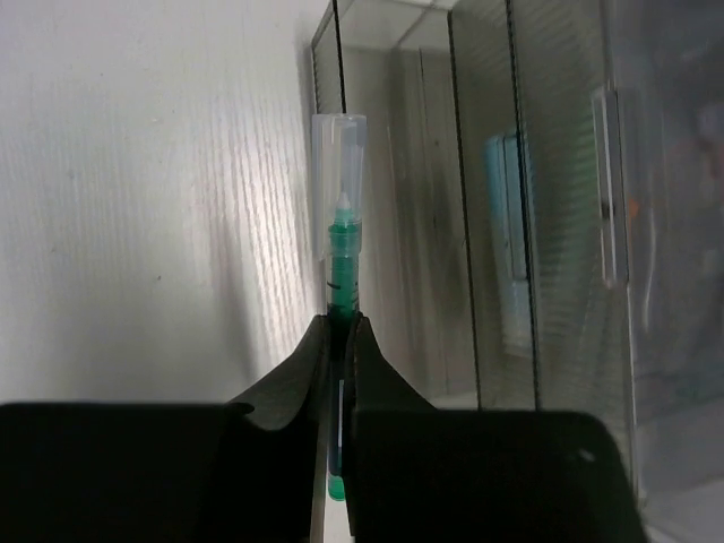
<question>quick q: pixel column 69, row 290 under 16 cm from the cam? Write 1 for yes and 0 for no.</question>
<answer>0</answer>
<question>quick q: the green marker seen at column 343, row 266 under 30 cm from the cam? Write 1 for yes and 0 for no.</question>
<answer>1</answer>
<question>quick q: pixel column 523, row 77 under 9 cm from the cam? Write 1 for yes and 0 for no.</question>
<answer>0</answer>
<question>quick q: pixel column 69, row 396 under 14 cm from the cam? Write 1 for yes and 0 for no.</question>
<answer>0</answer>
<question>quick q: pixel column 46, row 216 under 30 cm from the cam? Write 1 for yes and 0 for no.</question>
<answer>1</answer>
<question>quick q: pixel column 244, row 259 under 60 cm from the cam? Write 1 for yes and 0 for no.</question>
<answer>1</answer>
